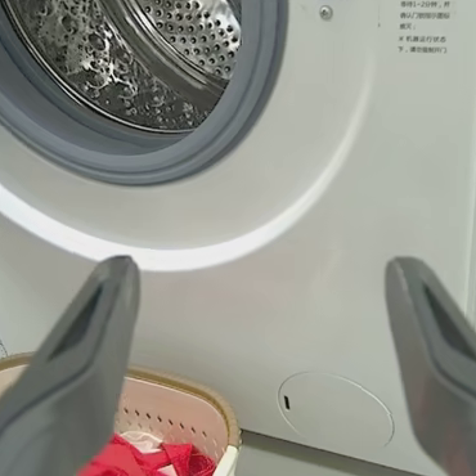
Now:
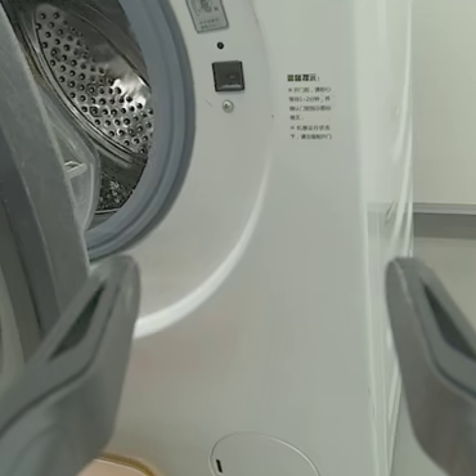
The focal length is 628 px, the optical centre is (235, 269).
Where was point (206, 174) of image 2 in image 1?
[296, 90]
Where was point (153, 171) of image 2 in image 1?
[237, 85]
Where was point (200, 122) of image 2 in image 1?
[292, 30]
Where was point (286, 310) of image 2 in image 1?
[373, 246]
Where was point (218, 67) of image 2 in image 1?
out of view
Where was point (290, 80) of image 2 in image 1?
out of view
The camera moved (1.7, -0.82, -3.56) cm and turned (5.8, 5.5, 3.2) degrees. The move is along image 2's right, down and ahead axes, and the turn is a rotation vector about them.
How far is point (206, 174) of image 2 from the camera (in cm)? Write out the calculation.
Same point in image 1: (296, 90)
Lens distortion: small
With the camera's turn undone = (296, 90) rotated by (-5.8, -5.5, -3.2) degrees = (227, 156)
Disparity in x = 227 - 206 = 21 px
Pixels from centre = 227 - 235 = -8 px
Depth = (focal length * move right - pixels from centre * move ahead) / disparity = (628 * 1.7 - (-8) * (-3.56)) / 21 = (1067.6 - 28.48) / 21 = 1039.12 / 21 = 49.5 cm
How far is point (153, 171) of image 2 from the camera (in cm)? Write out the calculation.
Same point in image 1: (237, 85)
Lens distortion: small
With the camera's turn undone = (237, 85) rotated by (-5.8, -5.5, -3.2) degrees = (169, 153)
Disparity in y = 153 - 171 = -18 px
Pixels from centre = 153 - 269 = -116 px
Depth = (focal length * move down - pixels from centre * move ahead) / disparity = (628 * (-0.82) - (-116) * (-3.56)) / (-18) = (-514.96 - 412.96) / (-18) = -927.92 / (-18) = 51.6 cm
